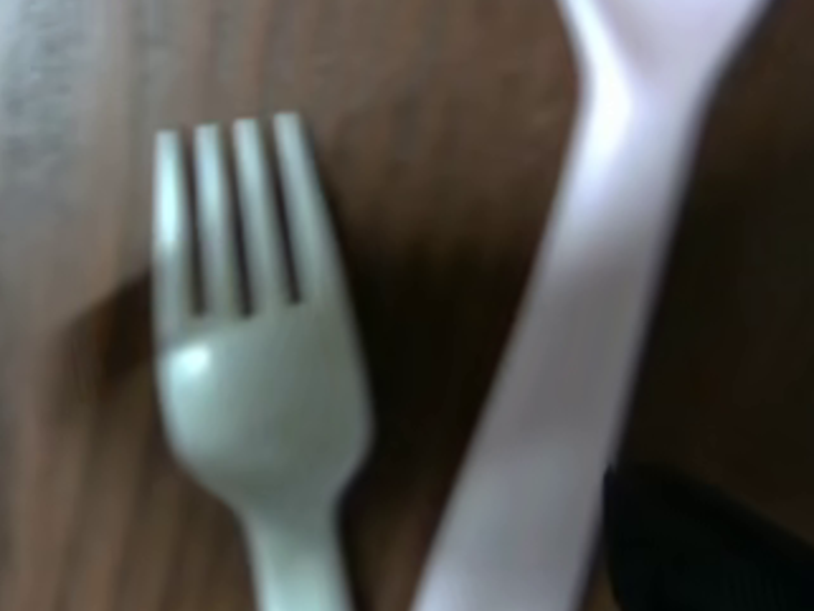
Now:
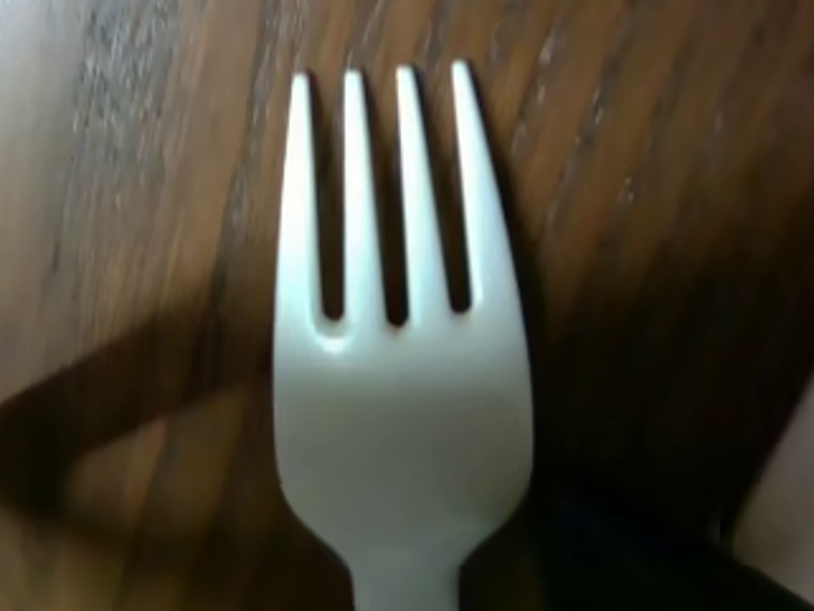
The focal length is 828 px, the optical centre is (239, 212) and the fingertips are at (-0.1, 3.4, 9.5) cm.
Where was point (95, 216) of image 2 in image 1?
[21, 246]
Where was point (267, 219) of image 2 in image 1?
[152, 240]
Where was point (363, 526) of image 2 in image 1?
[249, 476]
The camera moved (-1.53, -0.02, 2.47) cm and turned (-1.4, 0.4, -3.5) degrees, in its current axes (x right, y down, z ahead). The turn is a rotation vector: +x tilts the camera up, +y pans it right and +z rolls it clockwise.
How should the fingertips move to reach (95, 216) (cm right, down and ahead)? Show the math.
In image 1: (21, 246)
Lens distortion: small
Corrected for the turn = (21, 246) rotated by (1.4, -0.4, 3.5) degrees = (14, 212)
Disparity in x = 14 - 95 = -81 px
Pixels from centre = 14 - 239 = -225 px
Depth = (focal length * move right - pixels from centre * move ahead) / disparity = (828 * (-1.53) - (-225) * 2.47) / (-81) = (-1266.84 - (-555.75)) / (-81) = -711.09 / (-81) = 8.8 cm
Right of the camera = (x - centre x) * depth / focal length = (95 - 239) * 8.8 / 828 = -1.5 cm
Down from the camera = (y - centre y) * depth / focal length = (216 - 212) * 8.8 / 828 = 0.0 cm
Offset = (right, down, depth) - fingertips = (-1.5, 0.0, 8.8) - (-0.1, 3.4, 9.5) = (-1.4, -3.4, -0.7) cm
Between the fingers? no
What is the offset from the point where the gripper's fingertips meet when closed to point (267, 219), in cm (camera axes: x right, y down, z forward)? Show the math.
In image 1: (152, 240)
Lens distortion: small
Corrected for the turn = (152, 240) rotated by (1.4, -0.4, 3.5) degrees = (145, 214)
Disparity in x = 145 - 267 = -122 px
Pixels from centre = 145 - 239 = -94 px
Depth = (focal length * move right - pixels from centre * move ahead) / disparity = (828 * (-1.53) - (-94) * 2.47) / (-122) = (-1266.84 - (-232.18)) / (-122) = -1034.66 / (-122) = 8.5 cm
Right of the camera = (x - centre x) * depth / focal length = (267 - 239) * 8.5 / 828 = 0.3 cm
Down from the camera = (y - centre y) * depth / focal length = (219 - 212) * 8.5 / 828 = 0.1 cm
Offset = (right, down, depth) - fingertips = (0.3, 0.1, 8.5) - (-0.1, 3.4, 9.5) = (0.4, -3.3, -1.0) cm
Between the fingers? no
